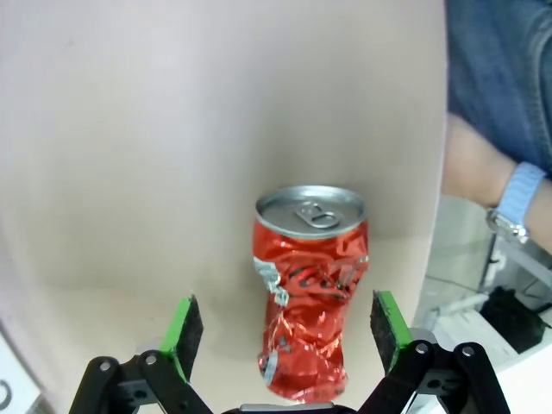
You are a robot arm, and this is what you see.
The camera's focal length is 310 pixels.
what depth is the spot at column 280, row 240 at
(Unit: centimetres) Roughly 12.4 centimetres.
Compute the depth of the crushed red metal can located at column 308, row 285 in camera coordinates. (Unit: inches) Looks like 5.2 inches.
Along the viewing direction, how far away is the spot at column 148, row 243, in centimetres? Estimated at 16.0 centimetres.
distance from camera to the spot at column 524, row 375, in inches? I'd say 12.2 inches.
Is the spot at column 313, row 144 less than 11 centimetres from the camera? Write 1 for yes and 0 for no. 0
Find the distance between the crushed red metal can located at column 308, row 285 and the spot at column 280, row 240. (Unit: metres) It comes to 0.025 metres.
